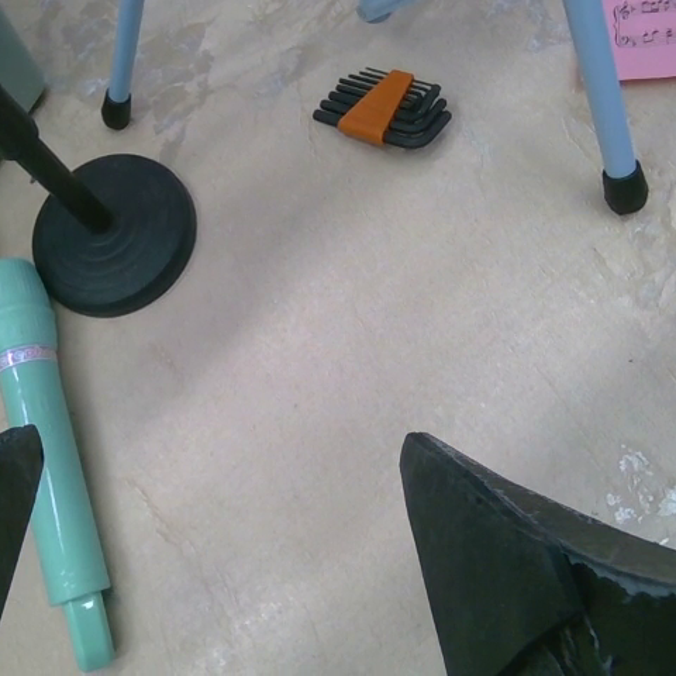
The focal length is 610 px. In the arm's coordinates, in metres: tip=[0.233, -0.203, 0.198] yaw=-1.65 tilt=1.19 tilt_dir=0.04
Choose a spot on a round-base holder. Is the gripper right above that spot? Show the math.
Round-base holder: pixel (107, 271)
Spot straight below the gripper: (328, 500)
Error right in the image ≈ -0.126 m
Error up in the image ≈ 0.136 m
Image right, in the arm's axes = (cos(yaw), sin(yaw)) = (cos(-1.65), sin(-1.65)) = (-0.079, -0.997)
Image up, in the arm's axes = (-sin(yaw), cos(yaw)) = (0.997, -0.079)
Move = error right × image right + error up × image up = -0.126 × (-0.079, -0.997) + 0.136 × (0.997, -0.079) = (0.146, 0.115) m
New position = tip + move = (0.233, -0.203) + (0.146, 0.115) = (0.379, -0.088) m
Distance to move = √(0.146² + 0.115²) = 0.186 m
Lined up (within 0.02 m)? 0.186 ≥ 0.02, so no
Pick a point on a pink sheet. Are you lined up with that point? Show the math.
Pink sheet: pixel (675, 35)
Spot straight below the gripper: (328, 500)
Error right in the image ≈ 0.206 m
Error up in the image ≈ 0.248 m
Image right, in the arm's axes = (cos(yaw), sin(yaw)) = (cos(-1.65), sin(-1.65)) = (-0.079, -0.997)
Image up, in the arm's axes = (-sin(yaw), cos(yaw)) = (0.997, -0.079)
Move = error right × image right + error up × image up = 0.206 × (-0.079, -0.997) + 0.248 × (0.997, -0.079) = (0.231, -0.225) m
New position = tip + move = (0.233, -0.203) + (0.231, -0.225) = (0.464, -0.428) m
Distance to move = √(0.231² + (-0.225)²) = 0.322 m
Lined up (within 0.02 m)? 0.322 ≥ 0.02, so no
